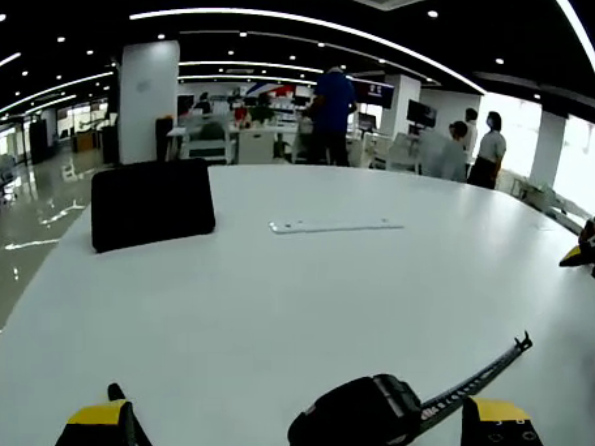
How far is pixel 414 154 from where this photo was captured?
2.169m

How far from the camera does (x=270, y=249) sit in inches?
17.43

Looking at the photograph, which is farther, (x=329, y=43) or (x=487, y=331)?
(x=329, y=43)

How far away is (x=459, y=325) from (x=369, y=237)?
25.3cm

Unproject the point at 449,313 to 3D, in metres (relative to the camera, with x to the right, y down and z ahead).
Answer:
(0.206, 0.117, 0.322)

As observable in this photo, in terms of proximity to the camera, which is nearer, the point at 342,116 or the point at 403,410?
the point at 403,410

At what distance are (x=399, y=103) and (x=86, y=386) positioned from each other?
6.449m

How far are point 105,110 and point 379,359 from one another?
250.13 inches

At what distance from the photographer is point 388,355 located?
0.253 meters

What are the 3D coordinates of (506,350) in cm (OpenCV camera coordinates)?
(27.0, 15.2, 25.4)

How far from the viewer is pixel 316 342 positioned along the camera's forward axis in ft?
0.876

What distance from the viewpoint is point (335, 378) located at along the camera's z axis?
225 millimetres

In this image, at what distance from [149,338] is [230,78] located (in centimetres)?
667.8

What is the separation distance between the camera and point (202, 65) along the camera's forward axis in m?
5.416

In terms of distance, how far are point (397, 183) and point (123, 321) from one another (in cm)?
99.8

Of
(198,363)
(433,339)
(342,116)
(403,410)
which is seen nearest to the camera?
(403,410)

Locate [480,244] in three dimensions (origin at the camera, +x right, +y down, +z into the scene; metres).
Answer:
(0.445, 0.036, 0.571)

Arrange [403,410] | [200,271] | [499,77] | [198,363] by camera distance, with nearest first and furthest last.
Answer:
1. [403,410]
2. [198,363]
3. [200,271]
4. [499,77]

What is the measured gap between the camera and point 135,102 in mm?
4224

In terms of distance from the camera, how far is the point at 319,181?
0.883 m

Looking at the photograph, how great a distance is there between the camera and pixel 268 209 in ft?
1.999

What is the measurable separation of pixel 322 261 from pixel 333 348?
17.6cm

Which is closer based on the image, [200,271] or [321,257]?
[200,271]
